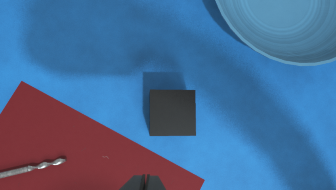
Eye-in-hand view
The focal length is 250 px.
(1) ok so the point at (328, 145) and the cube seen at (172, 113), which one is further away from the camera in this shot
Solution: the point at (328, 145)
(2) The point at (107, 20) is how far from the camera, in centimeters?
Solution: 27.7 centimeters
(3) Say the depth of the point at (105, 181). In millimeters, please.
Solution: 259 millimeters
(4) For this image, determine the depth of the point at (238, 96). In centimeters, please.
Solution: 28.1 centimeters
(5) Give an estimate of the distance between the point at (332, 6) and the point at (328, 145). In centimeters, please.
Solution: 16.0 centimeters
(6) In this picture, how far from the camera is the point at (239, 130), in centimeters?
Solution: 27.8 centimeters
